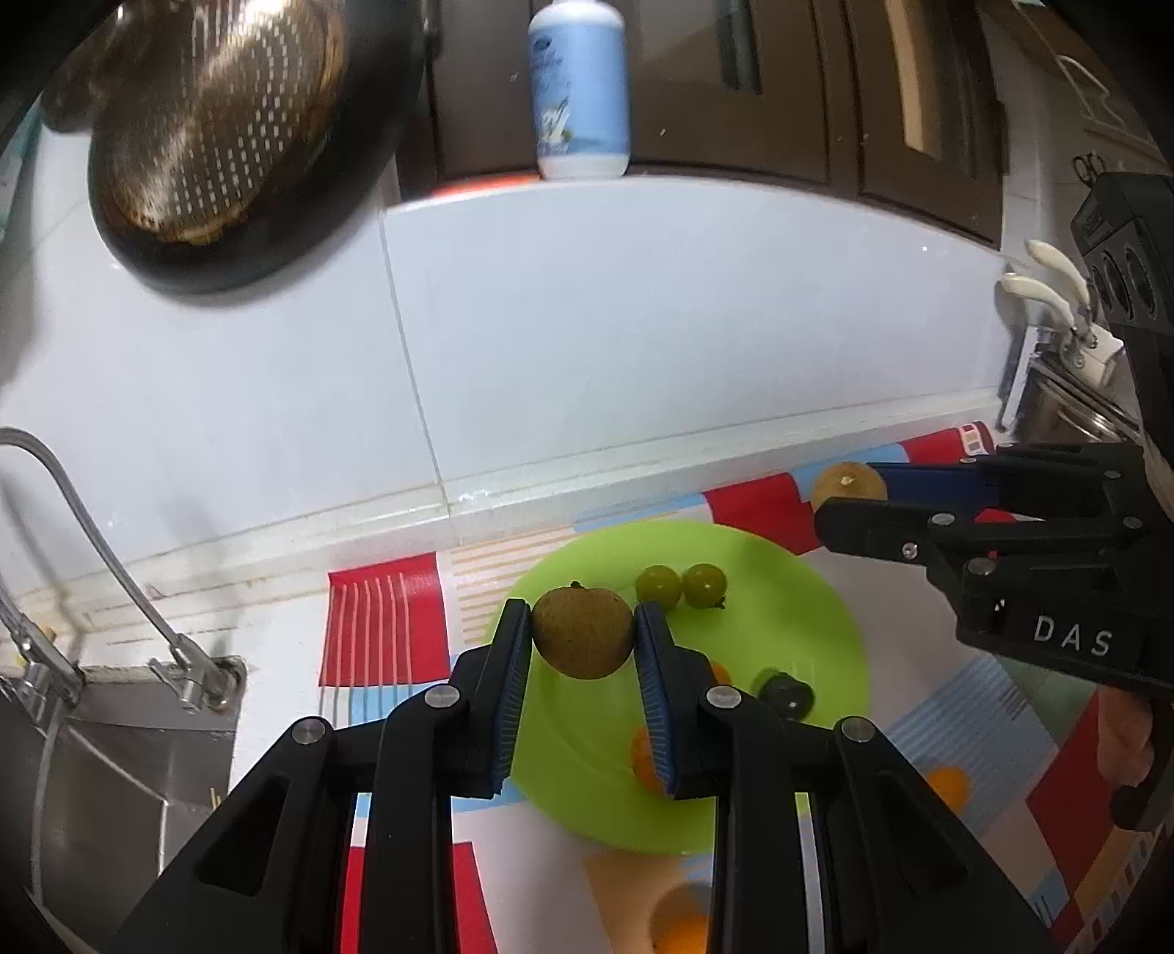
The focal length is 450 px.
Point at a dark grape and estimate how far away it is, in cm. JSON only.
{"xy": [786, 696], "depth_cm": 18.9}
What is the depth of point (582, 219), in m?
0.225
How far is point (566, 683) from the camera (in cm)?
23.3
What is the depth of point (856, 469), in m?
0.134
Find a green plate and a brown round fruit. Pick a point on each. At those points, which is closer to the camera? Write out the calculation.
Green plate: pixel (815, 639), depth ≈ 23.1 cm
Brown round fruit: pixel (584, 641), depth ≈ 10.4 cm
Compare the depths: 10.4 < 23.1
Answer: brown round fruit
